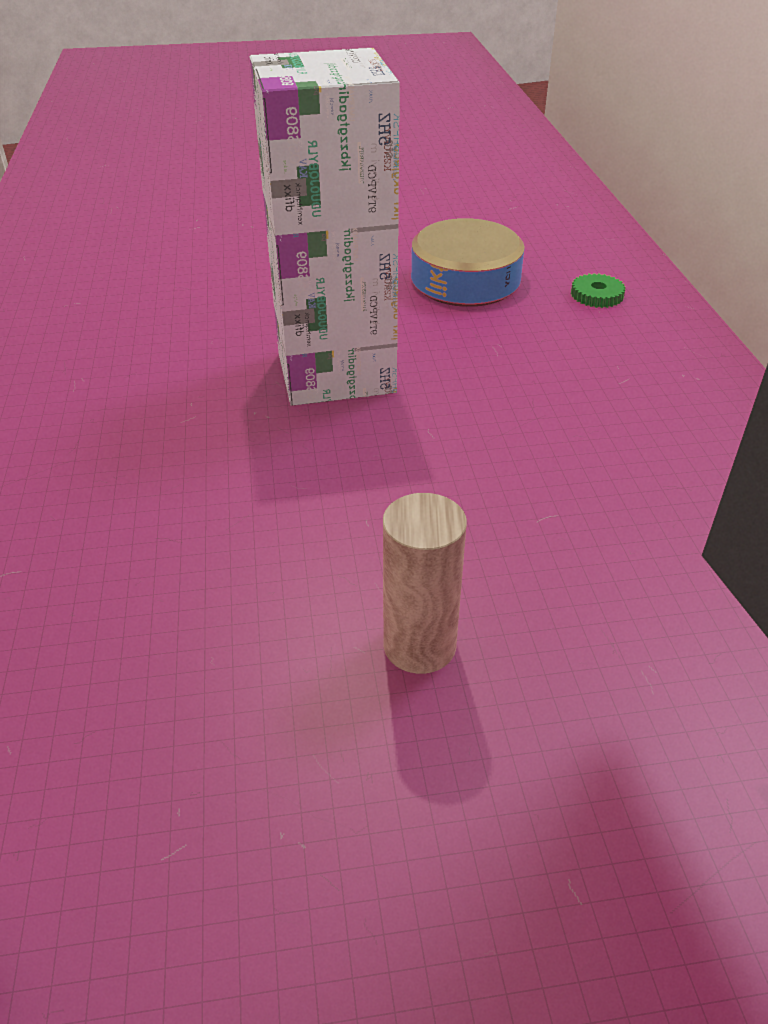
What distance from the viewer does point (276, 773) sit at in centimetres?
35.5

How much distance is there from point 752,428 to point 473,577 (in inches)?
6.82

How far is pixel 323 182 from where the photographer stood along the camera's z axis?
18.08 inches

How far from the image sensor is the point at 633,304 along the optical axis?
64.6 centimetres

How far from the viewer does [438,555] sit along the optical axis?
1.124 ft

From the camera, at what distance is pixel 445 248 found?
0.638m

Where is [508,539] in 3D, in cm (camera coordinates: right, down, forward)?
(6.6, 1.5, 45.8)

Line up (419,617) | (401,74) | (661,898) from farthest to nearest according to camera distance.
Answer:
(401,74) → (419,617) → (661,898)

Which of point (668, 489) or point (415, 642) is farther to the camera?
point (668, 489)

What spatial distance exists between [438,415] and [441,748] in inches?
9.44

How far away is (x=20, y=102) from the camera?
11.321 ft

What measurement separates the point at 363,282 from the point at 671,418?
0.209 meters

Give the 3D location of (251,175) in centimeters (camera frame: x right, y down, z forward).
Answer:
(-12.9, -32.7, 83.7)

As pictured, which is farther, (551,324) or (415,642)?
(551,324)

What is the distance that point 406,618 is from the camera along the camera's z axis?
1.211 ft

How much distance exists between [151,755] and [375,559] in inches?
5.84

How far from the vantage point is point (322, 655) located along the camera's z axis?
401 millimetres
